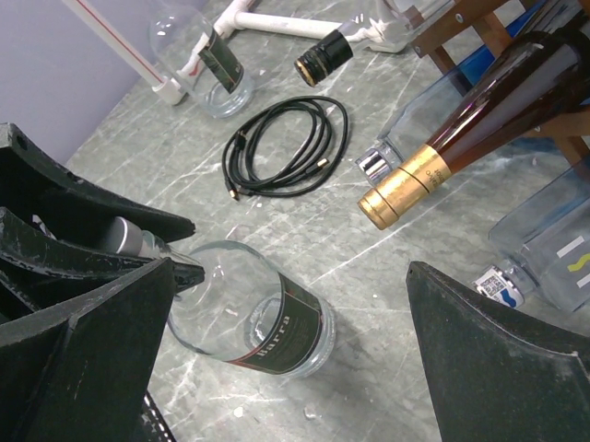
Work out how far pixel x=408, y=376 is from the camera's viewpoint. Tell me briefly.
Close to 34.8 centimetres.
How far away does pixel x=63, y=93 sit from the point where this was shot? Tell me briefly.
Estimated at 79.5 centimetres.
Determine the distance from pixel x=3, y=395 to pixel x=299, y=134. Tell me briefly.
~50.6 centimetres
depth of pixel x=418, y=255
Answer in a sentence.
Its depth is about 39.3 centimetres.
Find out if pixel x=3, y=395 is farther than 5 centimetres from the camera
Yep.
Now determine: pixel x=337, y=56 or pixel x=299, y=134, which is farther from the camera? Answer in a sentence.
Pixel x=299, y=134, it's more distant.
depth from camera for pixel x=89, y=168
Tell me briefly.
Maybe 77.8 centimetres.
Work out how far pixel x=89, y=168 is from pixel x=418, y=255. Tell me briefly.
~66.1 centimetres
